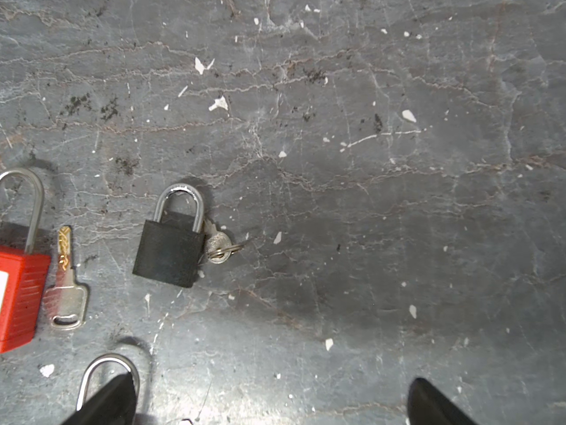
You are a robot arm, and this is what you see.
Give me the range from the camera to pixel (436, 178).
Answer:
Roughly 17.7 cm from the viewpoint.
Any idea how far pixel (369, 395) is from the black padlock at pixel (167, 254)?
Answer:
Estimated: 13.2 cm.
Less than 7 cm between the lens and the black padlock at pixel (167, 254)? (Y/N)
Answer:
N
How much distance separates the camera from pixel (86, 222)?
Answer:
16.5 cm or so.
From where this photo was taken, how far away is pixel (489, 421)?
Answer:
Roughly 16.7 cm from the viewpoint.
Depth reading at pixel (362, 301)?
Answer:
About 16.9 cm from the camera.
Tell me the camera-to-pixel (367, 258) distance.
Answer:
I'd say 17.1 cm.
